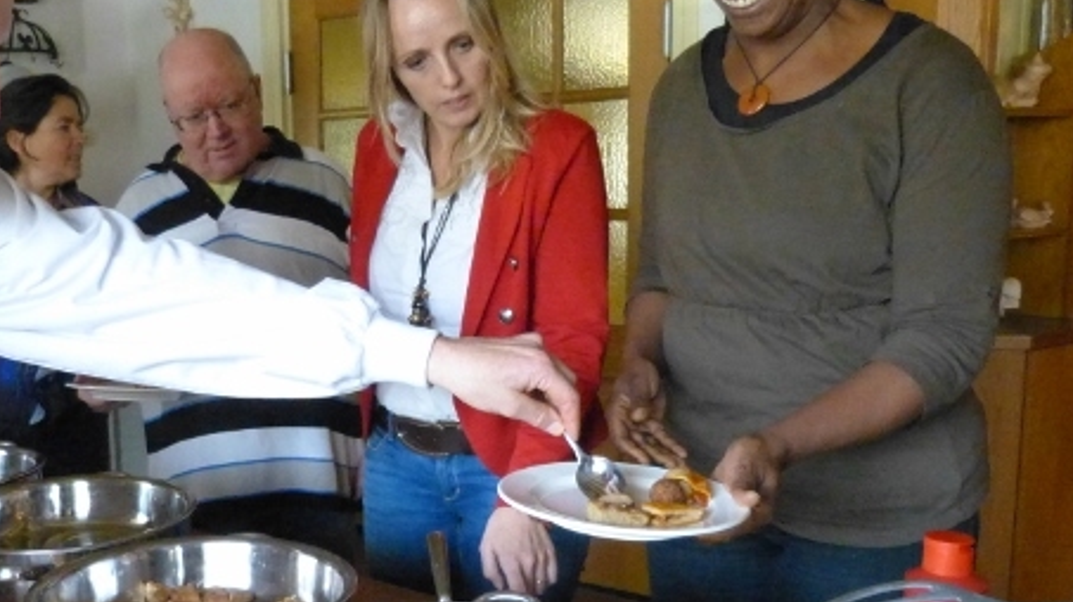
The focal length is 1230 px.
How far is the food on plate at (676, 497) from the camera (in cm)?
136.5
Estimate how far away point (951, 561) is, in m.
1.022
